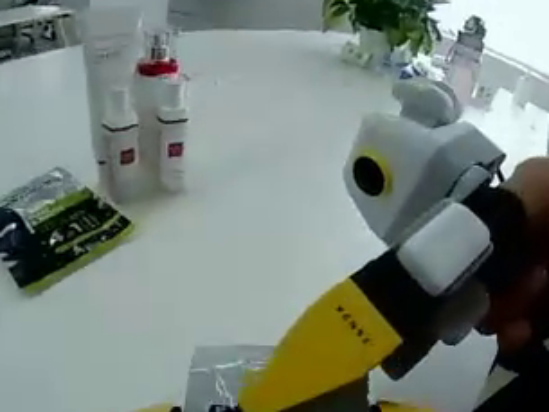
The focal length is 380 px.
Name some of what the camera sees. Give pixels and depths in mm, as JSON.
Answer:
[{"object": "green packet", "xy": [56, 227], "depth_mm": 304}, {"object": "potted plant", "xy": [382, 4], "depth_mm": 986}, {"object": "white table", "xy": [252, 227], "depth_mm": 356}]

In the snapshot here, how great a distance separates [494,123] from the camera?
911 mm

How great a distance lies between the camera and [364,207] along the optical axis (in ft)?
0.671

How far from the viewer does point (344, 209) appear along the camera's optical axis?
407mm

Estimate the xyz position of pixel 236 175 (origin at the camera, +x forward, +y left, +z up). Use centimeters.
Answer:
(42.9, 4.3, 3.5)

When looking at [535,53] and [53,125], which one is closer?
[53,125]

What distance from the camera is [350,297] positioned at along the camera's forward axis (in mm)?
92

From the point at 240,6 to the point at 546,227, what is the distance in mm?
3302

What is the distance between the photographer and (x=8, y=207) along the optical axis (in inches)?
12.37

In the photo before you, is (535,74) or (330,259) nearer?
(330,259)

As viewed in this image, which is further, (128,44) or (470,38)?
(470,38)

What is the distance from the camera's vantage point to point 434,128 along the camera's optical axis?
0.170 metres

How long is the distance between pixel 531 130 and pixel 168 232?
3.817 feet

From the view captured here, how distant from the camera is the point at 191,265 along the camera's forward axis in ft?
0.990

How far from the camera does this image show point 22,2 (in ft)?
9.528

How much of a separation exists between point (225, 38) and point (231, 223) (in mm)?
1001

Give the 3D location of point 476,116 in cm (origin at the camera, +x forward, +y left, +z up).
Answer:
(92.3, -55.2, 25.6)

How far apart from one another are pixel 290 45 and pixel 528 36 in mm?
1742
